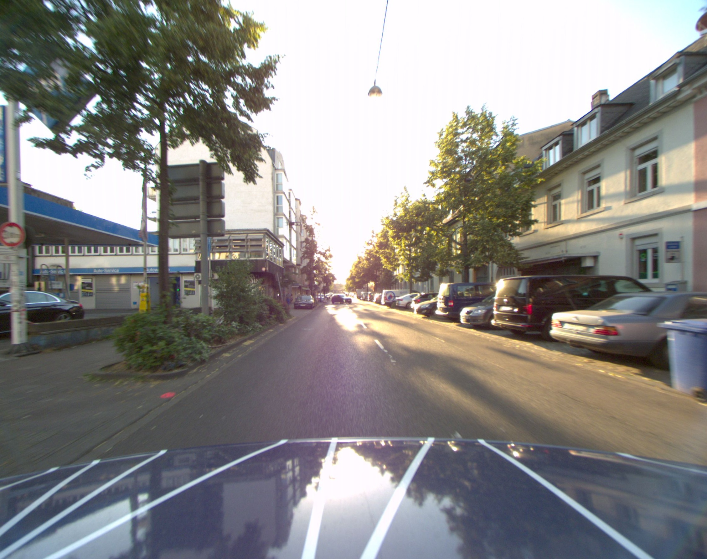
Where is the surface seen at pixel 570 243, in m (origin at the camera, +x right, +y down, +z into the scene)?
(11.30, -1.81, 15.91)

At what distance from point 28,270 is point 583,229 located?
4124 cm

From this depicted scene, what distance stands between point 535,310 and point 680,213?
7.63 m

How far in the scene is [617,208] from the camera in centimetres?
1350

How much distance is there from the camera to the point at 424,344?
9.08 m

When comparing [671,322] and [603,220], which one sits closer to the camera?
[671,322]

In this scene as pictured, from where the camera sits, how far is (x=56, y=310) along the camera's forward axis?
29.9 ft

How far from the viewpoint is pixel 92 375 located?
526 centimetres

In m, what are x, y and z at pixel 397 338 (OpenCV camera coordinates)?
(1.51, 2.12, 10.25)

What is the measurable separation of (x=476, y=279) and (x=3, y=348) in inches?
1116

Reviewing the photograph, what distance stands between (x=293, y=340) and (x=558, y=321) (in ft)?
25.1

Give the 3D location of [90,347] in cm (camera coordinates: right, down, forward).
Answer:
(-787, 201, 786)

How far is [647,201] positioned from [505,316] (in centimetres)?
848

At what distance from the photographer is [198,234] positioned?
26.1 feet

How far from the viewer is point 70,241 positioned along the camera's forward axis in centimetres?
1317

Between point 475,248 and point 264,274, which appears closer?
point 475,248

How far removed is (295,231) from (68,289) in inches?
1264

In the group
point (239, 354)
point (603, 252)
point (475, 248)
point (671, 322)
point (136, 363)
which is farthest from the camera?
point (475, 248)

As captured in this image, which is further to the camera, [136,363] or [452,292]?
[452,292]

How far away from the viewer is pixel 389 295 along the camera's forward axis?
31.1 meters

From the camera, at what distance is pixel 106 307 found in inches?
977

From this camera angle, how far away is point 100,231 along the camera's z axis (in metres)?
11.8

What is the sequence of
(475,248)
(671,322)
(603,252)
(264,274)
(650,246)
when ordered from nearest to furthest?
(671,322) < (650,246) < (603,252) < (475,248) < (264,274)
